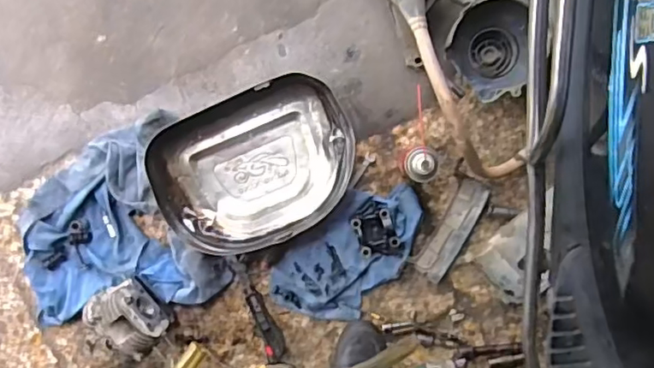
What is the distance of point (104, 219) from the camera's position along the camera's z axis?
1.102 meters

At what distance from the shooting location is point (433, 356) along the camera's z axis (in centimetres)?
110.9

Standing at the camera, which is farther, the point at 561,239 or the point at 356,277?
the point at 356,277

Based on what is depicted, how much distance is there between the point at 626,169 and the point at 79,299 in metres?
0.985

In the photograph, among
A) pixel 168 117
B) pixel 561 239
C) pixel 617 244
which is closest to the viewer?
pixel 617 244

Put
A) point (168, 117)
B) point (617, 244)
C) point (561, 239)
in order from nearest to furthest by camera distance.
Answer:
point (617, 244) < point (561, 239) < point (168, 117)

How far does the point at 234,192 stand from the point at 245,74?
9.02 inches

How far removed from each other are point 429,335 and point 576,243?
0.548 m

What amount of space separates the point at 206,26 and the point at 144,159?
0.934ft

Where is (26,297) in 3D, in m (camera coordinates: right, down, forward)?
(-0.593, 0.223, 1.131)

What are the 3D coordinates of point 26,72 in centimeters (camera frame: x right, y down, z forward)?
(-59.4, -22.1, 113.7)

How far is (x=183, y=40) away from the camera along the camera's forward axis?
111.4 cm

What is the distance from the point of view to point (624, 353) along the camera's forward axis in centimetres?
64.2

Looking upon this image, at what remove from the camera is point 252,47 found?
3.615 feet

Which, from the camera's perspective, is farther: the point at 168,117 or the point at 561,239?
the point at 168,117

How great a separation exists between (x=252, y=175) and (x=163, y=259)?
0.236m

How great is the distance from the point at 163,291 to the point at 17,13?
63.8cm

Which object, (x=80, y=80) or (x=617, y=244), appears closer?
(x=617, y=244)

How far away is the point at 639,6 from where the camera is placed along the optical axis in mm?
436

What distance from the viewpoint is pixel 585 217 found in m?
0.592

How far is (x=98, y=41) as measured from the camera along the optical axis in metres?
1.135

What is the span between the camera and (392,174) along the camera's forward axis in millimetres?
1098

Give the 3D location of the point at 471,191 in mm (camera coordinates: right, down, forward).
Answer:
(275, 14, 1094)
